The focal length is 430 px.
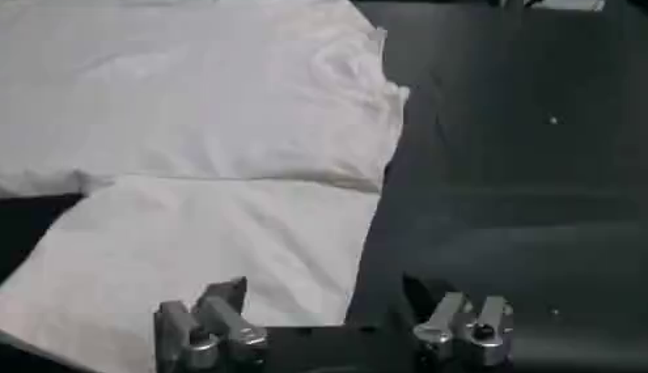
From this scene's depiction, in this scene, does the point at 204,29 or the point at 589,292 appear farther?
the point at 204,29

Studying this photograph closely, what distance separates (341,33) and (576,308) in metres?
0.397

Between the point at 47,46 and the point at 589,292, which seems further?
the point at 47,46

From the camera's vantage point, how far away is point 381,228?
28.3 cm

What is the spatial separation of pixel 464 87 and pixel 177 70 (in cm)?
30.2

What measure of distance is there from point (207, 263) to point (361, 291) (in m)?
0.089

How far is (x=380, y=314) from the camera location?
23.2 cm

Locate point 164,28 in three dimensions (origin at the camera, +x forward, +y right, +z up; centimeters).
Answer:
(53.3, -20.5, 20.2)

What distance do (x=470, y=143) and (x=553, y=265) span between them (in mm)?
133

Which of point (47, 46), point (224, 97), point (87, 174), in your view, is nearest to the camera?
point (87, 174)

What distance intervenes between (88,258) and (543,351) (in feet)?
0.820

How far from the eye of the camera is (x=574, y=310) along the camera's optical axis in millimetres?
238

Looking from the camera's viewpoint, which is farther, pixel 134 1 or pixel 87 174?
pixel 134 1

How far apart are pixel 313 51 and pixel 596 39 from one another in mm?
374

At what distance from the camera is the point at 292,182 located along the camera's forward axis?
1.012 ft

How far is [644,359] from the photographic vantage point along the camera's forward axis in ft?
0.713

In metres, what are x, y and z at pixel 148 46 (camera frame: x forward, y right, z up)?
(0.492, -0.208, 0.165)

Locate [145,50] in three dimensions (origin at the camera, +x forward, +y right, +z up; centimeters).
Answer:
(48.2, -20.6, 15.7)

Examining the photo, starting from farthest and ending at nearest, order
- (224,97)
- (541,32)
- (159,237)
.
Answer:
(541,32)
(224,97)
(159,237)

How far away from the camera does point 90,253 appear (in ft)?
0.790

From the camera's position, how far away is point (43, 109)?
37.6cm

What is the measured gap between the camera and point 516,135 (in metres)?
0.375

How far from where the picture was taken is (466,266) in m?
0.260
